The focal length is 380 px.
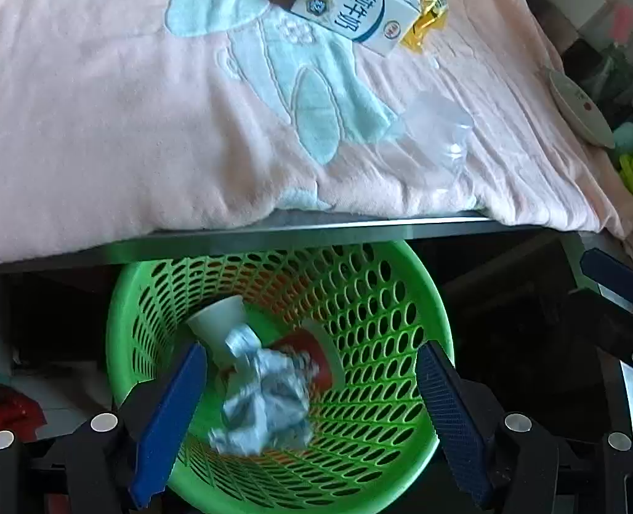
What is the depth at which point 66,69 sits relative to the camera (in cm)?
18.7

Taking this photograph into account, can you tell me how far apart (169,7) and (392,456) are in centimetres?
41.6

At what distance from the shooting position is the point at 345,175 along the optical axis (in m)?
0.222

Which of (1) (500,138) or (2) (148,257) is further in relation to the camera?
(1) (500,138)

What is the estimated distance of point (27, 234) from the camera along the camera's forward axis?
0.464 feet

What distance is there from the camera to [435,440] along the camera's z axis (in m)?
0.267

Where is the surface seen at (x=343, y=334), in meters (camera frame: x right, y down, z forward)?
(0.031, 0.087, 0.421)

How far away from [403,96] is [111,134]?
0.247 metres

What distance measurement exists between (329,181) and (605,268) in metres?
0.178

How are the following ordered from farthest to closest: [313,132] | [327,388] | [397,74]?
[327,388] → [397,74] → [313,132]

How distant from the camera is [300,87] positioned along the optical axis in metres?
0.268

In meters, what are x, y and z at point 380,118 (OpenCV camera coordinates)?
(0.051, -0.109, 0.283)

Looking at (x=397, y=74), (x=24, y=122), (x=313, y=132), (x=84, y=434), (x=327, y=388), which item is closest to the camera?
(x=84, y=434)

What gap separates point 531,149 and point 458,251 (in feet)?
0.930

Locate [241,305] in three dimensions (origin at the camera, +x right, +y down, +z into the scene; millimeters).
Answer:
(-91, 59, 454)

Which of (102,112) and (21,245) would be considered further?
(102,112)

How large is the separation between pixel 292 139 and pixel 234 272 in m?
0.207

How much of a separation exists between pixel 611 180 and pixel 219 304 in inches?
24.20

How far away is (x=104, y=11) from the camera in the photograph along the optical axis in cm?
22.0

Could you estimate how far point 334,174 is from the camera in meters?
0.220

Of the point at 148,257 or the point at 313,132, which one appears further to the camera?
the point at 313,132

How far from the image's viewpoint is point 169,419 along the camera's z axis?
0.084 m

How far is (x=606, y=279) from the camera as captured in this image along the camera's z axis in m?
0.181
